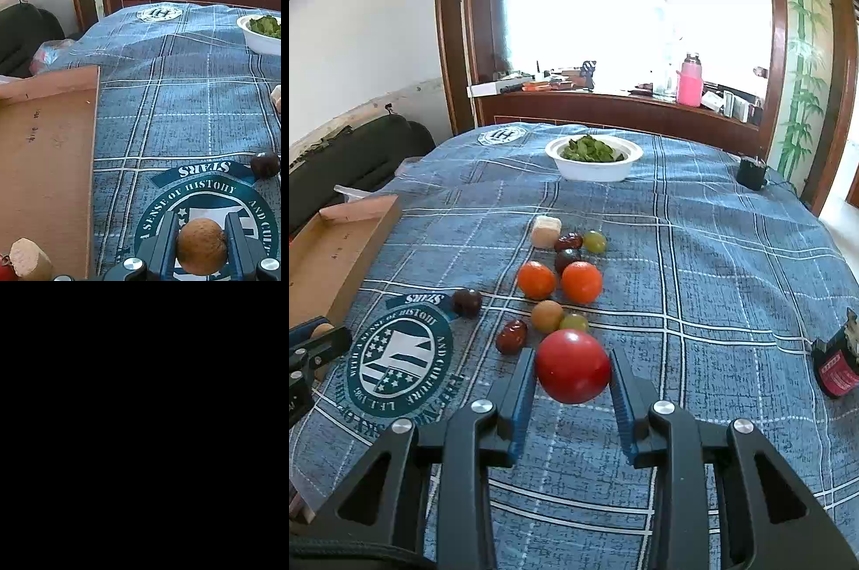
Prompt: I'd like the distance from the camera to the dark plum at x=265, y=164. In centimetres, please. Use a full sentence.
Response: The dark plum at x=265, y=164 has a depth from the camera of 19.0 centimeters.

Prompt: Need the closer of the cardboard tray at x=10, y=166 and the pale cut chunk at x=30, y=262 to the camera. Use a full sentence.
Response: Between the pale cut chunk at x=30, y=262 and the cardboard tray at x=10, y=166, the nearer to the camera turns out to be the pale cut chunk.

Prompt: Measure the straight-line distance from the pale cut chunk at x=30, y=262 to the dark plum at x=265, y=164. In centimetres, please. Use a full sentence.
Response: The direct distance between the pale cut chunk at x=30, y=262 and the dark plum at x=265, y=164 works out to 21.1 centimeters.

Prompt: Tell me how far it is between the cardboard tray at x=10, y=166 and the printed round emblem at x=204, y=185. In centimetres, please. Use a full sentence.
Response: distance from the cardboard tray at x=10, y=166 to the printed round emblem at x=204, y=185 is roughly 22.4 centimeters

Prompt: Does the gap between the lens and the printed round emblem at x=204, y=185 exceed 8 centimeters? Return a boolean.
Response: true

